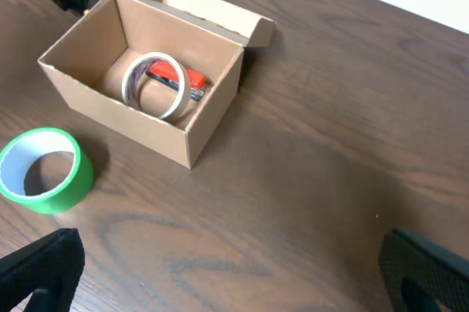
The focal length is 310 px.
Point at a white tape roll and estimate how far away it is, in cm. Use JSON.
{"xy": [181, 100], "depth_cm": 39.1}
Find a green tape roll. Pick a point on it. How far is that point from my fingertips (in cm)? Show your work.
Where the fingertips would meet: at (228, 251), depth ≈ 9.5 cm
Green tape roll: at (42, 141), depth ≈ 37.1 cm
Ahead = object depth − fingertip depth = 37.1 − 9.5 = 27.6 cm
Right of the fingertips ≈ -22.2 cm
Down from the fingertips ≈ -2.9 cm
Distance = √(ahead² + right² + down²) = √(27.6² + (-22.2)² + (-2.9)²) = 35.5 cm
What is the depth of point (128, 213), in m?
0.369
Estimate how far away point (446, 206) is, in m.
0.401
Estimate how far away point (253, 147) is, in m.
0.421
